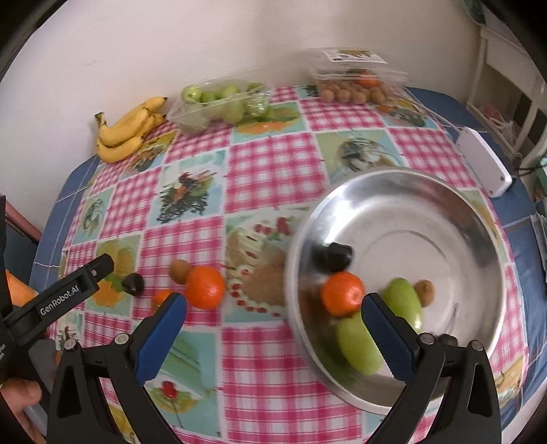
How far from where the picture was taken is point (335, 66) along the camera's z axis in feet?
0.798

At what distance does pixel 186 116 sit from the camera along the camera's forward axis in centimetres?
28.4

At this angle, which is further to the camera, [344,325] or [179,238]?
[179,238]

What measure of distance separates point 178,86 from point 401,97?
479 millimetres

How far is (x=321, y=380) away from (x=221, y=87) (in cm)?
48.1

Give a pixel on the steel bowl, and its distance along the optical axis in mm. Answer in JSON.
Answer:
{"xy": [403, 204], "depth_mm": 198}

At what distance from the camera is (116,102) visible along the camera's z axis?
1.089 ft

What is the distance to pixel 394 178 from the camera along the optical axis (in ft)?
0.626

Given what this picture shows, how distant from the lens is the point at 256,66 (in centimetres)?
33.3

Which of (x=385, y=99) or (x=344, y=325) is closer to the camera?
(x=344, y=325)

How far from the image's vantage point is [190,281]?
173 millimetres

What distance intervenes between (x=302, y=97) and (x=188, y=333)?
0.422 m

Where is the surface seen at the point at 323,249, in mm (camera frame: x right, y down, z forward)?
(48, 14, 191)

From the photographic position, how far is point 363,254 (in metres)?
0.189

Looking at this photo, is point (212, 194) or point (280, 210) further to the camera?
point (212, 194)

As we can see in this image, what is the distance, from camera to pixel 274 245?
211 mm

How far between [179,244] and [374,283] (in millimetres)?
215

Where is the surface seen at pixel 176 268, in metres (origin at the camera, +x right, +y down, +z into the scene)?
(-0.096, 0.034, 0.194)
